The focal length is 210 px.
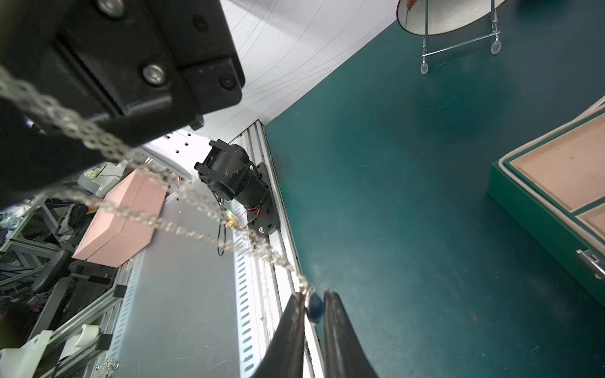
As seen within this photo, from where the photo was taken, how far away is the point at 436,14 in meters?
0.38

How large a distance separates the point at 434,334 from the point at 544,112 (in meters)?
0.32

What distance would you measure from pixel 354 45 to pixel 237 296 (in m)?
0.67

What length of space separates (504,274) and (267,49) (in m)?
0.64

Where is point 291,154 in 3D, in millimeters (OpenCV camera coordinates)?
(-44, -69, 524)

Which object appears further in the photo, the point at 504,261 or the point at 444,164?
the point at 444,164

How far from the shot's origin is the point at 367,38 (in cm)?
62.6

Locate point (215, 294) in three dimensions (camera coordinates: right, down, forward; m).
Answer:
(-0.184, 0.200, 0.412)

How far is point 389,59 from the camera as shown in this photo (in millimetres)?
532

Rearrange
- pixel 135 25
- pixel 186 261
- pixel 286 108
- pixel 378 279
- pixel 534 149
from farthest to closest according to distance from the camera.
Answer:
pixel 286 108
pixel 186 261
pixel 378 279
pixel 534 149
pixel 135 25

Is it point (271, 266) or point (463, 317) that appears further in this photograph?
point (271, 266)

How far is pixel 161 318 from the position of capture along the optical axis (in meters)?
0.45

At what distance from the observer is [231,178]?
1.233ft

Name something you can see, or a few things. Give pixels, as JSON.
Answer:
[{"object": "small dark bead", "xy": [316, 308]}]

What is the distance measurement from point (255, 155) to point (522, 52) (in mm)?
574

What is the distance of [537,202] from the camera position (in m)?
0.20

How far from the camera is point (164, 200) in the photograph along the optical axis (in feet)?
2.46

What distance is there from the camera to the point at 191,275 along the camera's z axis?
1.560ft
